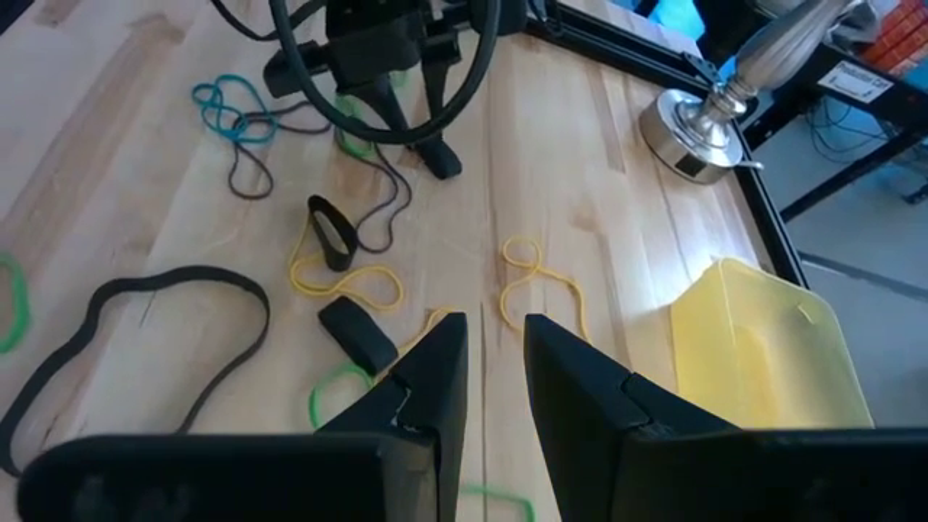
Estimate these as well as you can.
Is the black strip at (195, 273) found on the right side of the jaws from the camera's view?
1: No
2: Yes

1

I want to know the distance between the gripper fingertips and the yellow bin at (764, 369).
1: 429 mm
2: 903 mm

1

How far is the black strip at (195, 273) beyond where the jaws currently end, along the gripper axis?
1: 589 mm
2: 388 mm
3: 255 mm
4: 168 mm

4

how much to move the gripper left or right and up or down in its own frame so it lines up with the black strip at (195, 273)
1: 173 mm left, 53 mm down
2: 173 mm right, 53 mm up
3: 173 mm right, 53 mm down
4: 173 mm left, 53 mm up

1

